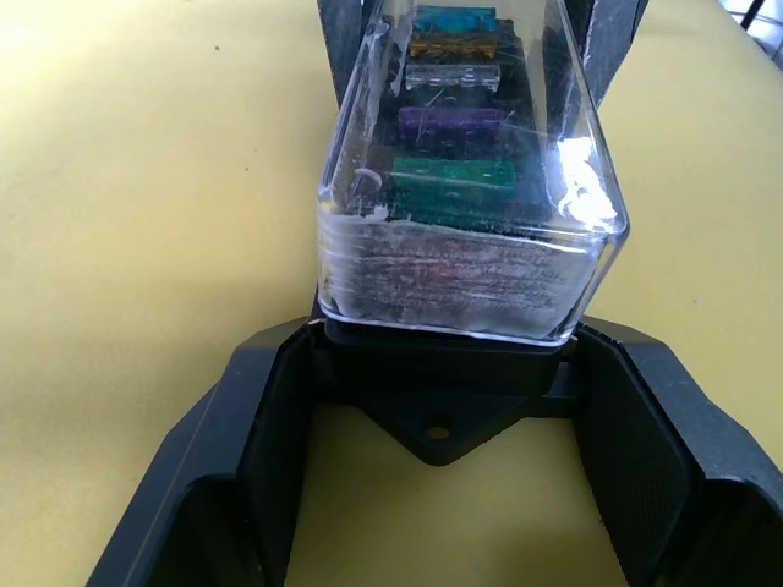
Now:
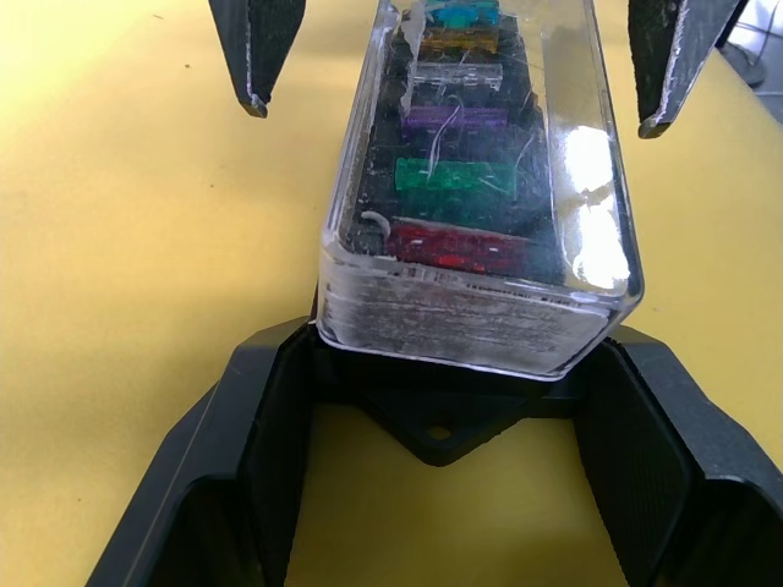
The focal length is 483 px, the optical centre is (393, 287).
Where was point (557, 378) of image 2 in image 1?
[557, 343]
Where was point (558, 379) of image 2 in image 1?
[558, 347]
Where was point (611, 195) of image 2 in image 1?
moved
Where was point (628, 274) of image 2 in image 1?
moved
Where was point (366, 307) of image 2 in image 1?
[363, 264]
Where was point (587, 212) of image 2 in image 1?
moved
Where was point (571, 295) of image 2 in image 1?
moved
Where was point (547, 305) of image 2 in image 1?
moved
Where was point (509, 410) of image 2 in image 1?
on the gripper
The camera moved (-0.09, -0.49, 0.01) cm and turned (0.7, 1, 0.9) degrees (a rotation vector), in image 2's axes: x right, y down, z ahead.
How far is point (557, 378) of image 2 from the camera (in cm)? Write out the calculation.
Same point in image 1: (557, 343)
Lens distortion: small
Corrected for the turn = (557, 343) rotated by (-0.7, -1, -0.9) degrees = (549, 346)
Shift in y = 346 − 378 = -32 px
Pixels from centre = 346 − 287 = 59 px
Depth = (focal length × move down − pixels from centre × move ahead) ÷ shift = (483 × (-0.49) − 59 × 0.01) ÷ (-32) = (-236.67 − 0.59) ÷ (-32) = -237.26 ÷ (-32) = 7.4 cm
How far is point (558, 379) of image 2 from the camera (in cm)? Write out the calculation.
Same point in image 1: (558, 347)
Lens distortion: small
Corrected for the turn = (558, 347) rotated by (-0.7, -1, -0.9) degrees = (550, 350)
Shift in y = 350 − 379 = -29 px
Pixels from centre = 350 − 287 = 63 px
Depth = (focal length × move down − pixels from centre × move ahead) ÷ shift = (483 × (-0.49) − 63 × 0.01) ÷ (-29) = (-236.67 − 0.63) ÷ (-29) = -237.3 ÷ (-29) = 8.2 cm
